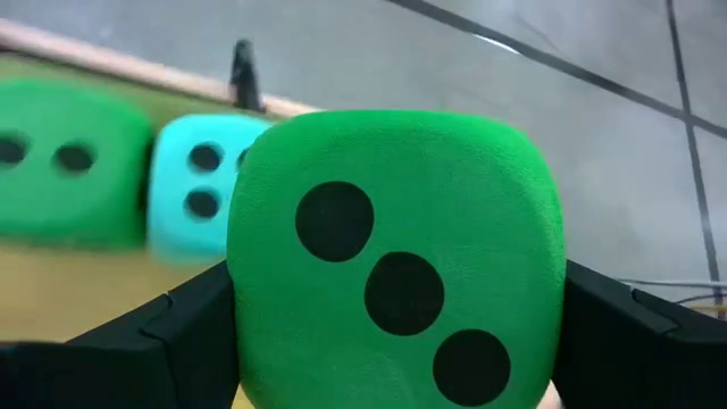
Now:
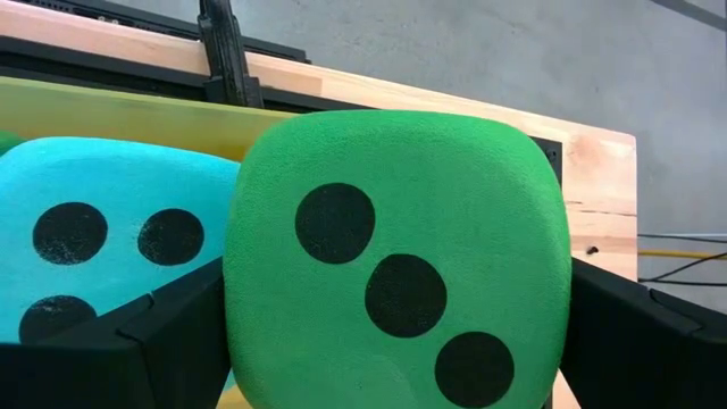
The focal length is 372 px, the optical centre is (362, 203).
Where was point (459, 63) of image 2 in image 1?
hidden
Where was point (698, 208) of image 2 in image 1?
[678, 280]
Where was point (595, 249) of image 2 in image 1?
hidden
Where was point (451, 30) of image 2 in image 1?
[437, 108]
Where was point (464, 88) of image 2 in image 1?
hidden
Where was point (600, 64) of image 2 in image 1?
[573, 143]
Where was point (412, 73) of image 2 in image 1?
hidden
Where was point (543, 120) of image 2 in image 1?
hidden
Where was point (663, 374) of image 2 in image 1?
on the gripper
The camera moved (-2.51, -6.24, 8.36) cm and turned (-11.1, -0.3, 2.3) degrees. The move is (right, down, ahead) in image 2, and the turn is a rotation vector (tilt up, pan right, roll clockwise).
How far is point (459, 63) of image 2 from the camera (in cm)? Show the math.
Match in image 1: hidden, so can't triangulate
Estimated depth: about 128.4 cm
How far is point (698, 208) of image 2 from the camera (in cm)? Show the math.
Match in image 1: (678, 280)
Lens distortion: small
Corrected for the turn = (678, 280) rotated by (11.1, 0.3, -2.3) degrees = (677, 195)
Shift in x = 677 - 698 = -21 px
Pixels from centre = 677 - 362 = 315 px
Depth = (focal length * move right - pixels from centre * move ahead) / shift = (372 * (-2.51) - 315 * 8.36) / (-21) = (-933.72 - 2633.4) / (-21) = -3567.12 / (-21) = 169.9 cm
